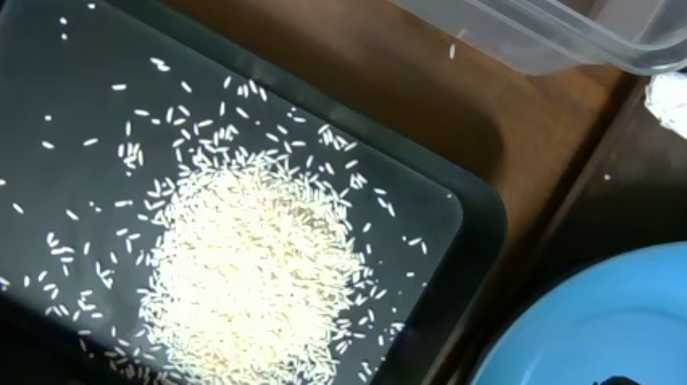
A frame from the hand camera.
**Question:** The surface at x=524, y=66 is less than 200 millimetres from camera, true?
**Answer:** no

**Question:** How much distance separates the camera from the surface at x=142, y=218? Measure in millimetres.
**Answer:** approximately 262 millimetres

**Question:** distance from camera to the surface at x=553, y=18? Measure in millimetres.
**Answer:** approximately 164 millimetres

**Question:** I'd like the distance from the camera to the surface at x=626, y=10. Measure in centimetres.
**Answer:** approximately 23.1 centimetres

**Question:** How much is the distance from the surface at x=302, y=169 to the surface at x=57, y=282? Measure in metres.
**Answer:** approximately 0.140 metres

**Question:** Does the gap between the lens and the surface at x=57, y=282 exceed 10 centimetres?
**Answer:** yes

